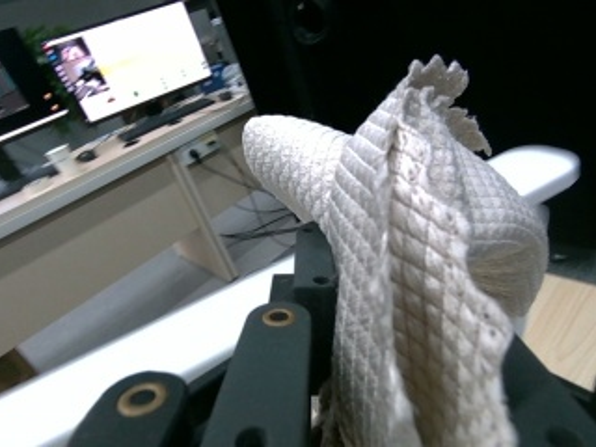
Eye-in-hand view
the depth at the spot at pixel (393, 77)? 1.262 m
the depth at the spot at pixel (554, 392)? 0.056 m
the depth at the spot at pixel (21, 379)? 1.746 m
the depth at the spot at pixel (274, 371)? 0.063 m
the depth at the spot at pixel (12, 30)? 1.569 m
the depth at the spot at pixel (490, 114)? 1.131 m
